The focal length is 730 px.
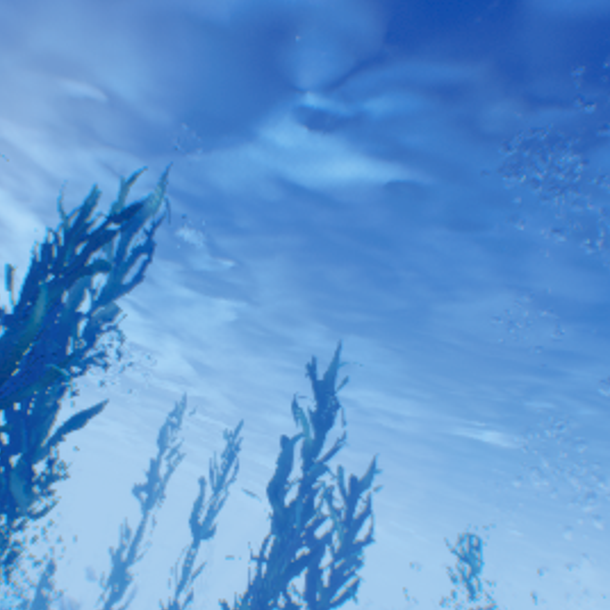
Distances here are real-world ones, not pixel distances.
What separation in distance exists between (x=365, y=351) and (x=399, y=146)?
945 centimetres

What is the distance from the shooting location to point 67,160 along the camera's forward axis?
15704mm

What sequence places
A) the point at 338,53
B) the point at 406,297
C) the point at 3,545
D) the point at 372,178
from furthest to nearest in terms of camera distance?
the point at 406,297 > the point at 372,178 > the point at 338,53 > the point at 3,545

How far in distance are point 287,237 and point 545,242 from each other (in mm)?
5270

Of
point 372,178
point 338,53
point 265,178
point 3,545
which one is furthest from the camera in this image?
point 265,178

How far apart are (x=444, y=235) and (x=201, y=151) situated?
476cm

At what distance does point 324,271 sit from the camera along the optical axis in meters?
16.8

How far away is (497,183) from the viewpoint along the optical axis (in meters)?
12.0

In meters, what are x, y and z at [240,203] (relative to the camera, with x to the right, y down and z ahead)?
(-1.40, -2.01, 15.10)

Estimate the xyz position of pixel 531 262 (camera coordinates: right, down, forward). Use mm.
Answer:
(4044, -691, 13785)

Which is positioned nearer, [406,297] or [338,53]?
[338,53]

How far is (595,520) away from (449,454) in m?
7.16

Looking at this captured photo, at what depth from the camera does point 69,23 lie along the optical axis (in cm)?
1157

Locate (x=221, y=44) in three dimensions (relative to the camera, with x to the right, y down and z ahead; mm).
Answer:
(-1271, -3751, 10973)

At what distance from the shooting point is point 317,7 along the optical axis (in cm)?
984

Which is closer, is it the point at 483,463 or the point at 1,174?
the point at 1,174

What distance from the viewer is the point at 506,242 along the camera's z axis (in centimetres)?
1343

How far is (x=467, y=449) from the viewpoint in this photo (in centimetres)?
2619

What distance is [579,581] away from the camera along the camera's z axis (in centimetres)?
4472

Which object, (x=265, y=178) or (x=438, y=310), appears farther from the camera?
(x=438, y=310)

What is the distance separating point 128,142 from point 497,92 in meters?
7.20

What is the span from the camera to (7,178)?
1748cm

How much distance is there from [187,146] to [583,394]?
11462mm
